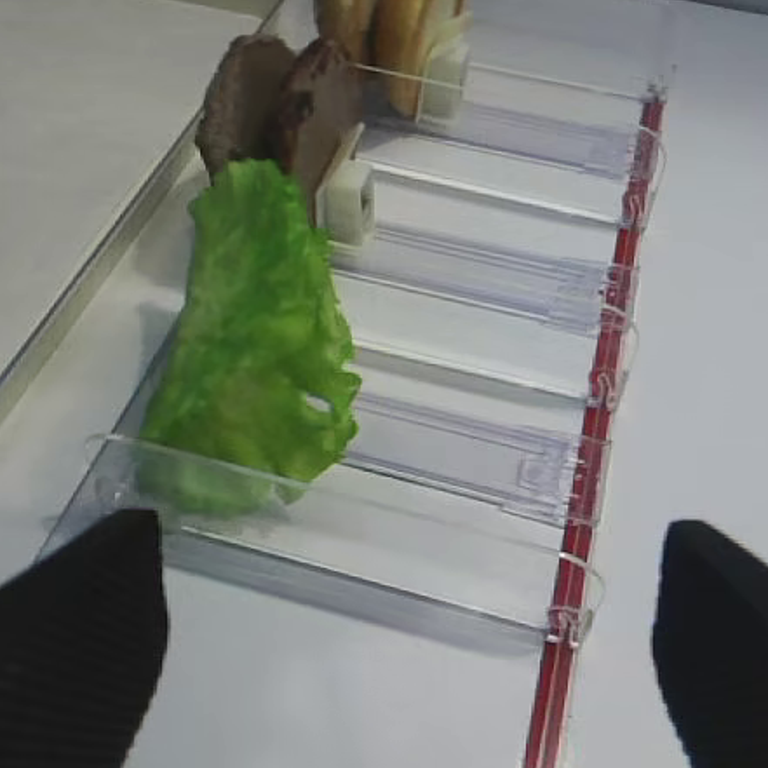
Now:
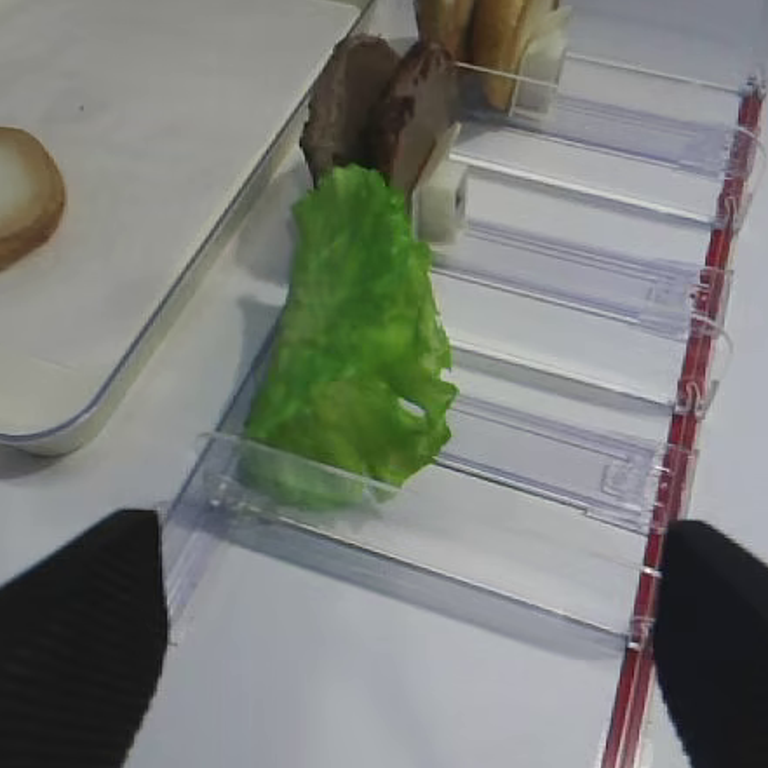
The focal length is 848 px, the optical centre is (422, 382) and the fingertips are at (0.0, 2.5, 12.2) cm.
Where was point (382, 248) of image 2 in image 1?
[277, 237]
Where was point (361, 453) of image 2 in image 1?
[265, 453]
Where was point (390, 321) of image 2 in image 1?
[289, 311]
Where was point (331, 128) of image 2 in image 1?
[227, 124]
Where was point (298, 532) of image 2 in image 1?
[203, 541]
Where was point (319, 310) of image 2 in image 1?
[216, 306]
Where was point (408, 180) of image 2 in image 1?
[311, 178]
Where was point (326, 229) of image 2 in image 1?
[223, 223]
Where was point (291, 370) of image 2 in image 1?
[187, 366]
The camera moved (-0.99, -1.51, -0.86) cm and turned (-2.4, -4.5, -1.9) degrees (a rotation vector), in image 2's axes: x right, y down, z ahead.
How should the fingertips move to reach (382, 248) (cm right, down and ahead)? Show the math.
In image 1: (277, 237)
Lens distortion: small
Corrected for the turn = (277, 237) rotated by (2.4, 4.5, 1.9) degrees = (349, 198)
Disparity in y = 198 - 248 = -50 px
Pixels from centre = 198 - 382 = -184 px
Depth = (focal length × move down - pixels from centre × move ahead) / disparity = (848 × (-1.51) - (-184) × (-0.86)) / (-50) = (-1280.48 - 158.24) / (-50) = -1438.72 / (-50) = 28.8 cm
Right of the camera = (x - centre x) × depth / focal length = (382 - 422) × 28.8 / 848 = -1.4 cm
Down from the camera = (y - centre y) × depth / focal length = (248 - 382) × 28.8 / 848 = -4.6 cm
Offset = (right, down, depth) - fingertips = (-1.4, -4.6, 28.8) - (0.0, 2.5, 12.2) = (-1.4, -7.1, 16.6) cm
If I closed now, would that point be between the fingertips? no
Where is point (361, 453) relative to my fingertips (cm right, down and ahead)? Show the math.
In image 1: (265, 453)
Lens distortion: small
Corrected for the turn = (265, 453) rotated by (2.4, 4.5, 1.9) degrees = (332, 413)
Disparity in y = 413 - 453 = -40 px
Pixels from centre = 413 - 382 = 31 px
Depth = (focal length × move down - pixels from centre × move ahead) / disparity = (848 × (-1.51) - 31 × (-0.86)) / (-40) = (-1280.48 - (-26.66)) / (-40) = -1253.82 / (-40) = 31.3 cm
Right of the camera = (x - centre x) × depth / focal length = (361 - 422) × 31.3 / 848 = -2.3 cm
Down from the camera = (y - centre y) × depth / focal length = (453 - 382) × 31.3 / 848 = 2.6 cm
Offset = (right, down, depth) - fingertips = (-2.3, 2.6, 31.3) - (0.0, 2.5, 12.2) = (-2.3, 0.1, 19.1) cm
If I closed now, would that point be between the fingertips? no
